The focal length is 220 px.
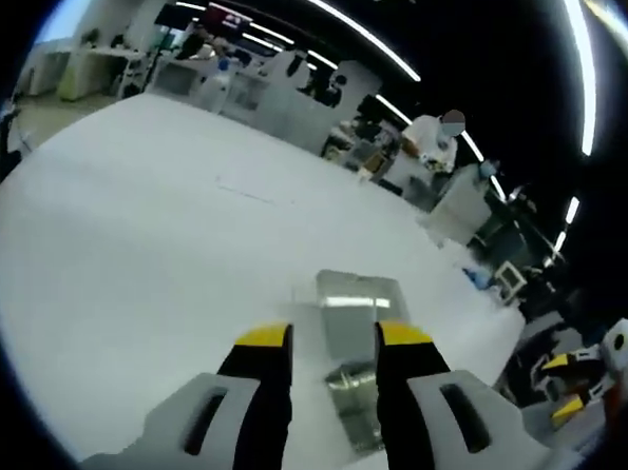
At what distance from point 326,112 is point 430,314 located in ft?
3.869

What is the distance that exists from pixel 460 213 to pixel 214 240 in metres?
1.379

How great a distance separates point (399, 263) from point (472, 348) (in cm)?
33.6

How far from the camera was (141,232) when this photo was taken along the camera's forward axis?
0.823 ft

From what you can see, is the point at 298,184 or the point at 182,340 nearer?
the point at 182,340

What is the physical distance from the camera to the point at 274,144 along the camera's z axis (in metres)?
0.916

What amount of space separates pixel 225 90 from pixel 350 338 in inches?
78.87

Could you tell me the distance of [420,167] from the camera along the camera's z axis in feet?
4.723

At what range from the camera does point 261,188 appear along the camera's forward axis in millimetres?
537

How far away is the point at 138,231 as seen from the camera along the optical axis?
0.815 ft

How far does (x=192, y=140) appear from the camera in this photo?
54.4 centimetres

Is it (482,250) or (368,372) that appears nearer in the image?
(368,372)

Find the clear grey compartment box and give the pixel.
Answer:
(388, 301)

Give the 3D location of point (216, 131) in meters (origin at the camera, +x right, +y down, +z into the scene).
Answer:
(-0.355, -0.368, 0.694)

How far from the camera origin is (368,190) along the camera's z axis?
112.8 cm

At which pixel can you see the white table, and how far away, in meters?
[140, 224], 0.258 meters

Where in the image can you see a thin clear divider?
[362,328]

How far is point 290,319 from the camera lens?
29.0cm

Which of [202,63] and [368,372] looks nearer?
[368,372]

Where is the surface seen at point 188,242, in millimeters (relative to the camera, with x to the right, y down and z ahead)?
(-184, 13, 292)
